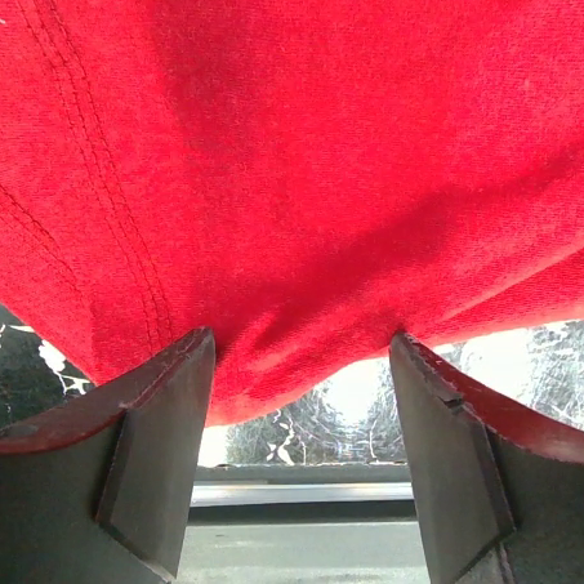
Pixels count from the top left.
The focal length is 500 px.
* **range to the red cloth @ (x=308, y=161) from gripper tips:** 53 millimetres
